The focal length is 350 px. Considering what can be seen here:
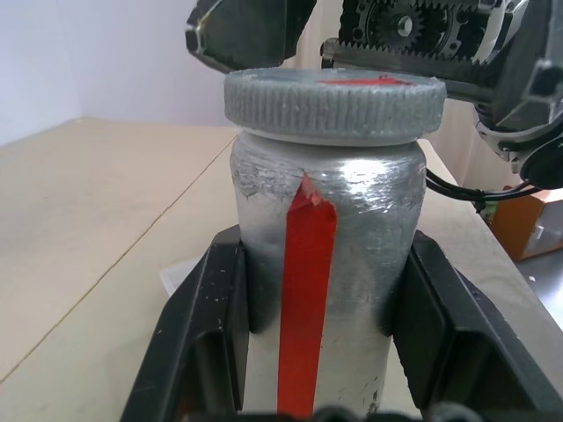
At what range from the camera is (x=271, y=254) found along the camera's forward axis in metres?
0.07

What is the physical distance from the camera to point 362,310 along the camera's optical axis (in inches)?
2.87

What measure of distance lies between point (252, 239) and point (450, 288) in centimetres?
4.0

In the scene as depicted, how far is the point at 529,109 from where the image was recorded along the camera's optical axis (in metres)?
0.06

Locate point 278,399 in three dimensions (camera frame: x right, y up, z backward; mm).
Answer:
(-1, -43, -79)

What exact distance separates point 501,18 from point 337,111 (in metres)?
0.08

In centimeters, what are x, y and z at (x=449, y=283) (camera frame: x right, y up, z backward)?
(3.2, -1.4, -6.7)

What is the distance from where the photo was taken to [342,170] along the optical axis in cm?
6.1

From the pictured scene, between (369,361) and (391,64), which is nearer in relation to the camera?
(369,361)

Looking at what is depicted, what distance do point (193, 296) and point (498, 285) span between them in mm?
295

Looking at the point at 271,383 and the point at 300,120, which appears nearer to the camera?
the point at 300,120

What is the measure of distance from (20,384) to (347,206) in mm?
239

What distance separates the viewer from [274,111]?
0.197 feet

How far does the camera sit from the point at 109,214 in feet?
1.22

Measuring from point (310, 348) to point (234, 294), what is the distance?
21 millimetres

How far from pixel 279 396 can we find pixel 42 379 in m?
0.20

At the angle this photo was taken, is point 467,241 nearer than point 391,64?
No

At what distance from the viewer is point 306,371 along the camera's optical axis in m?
0.07

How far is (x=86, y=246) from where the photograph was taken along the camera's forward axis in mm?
322

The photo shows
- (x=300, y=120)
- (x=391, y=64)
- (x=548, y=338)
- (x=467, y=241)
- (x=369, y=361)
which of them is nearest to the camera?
(x=300, y=120)

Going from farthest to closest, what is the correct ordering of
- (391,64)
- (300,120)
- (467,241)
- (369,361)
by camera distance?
(467,241)
(391,64)
(369,361)
(300,120)

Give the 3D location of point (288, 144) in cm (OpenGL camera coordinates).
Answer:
(0.1, 1.2, -6.4)

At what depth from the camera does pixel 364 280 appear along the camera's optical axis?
0.07 meters
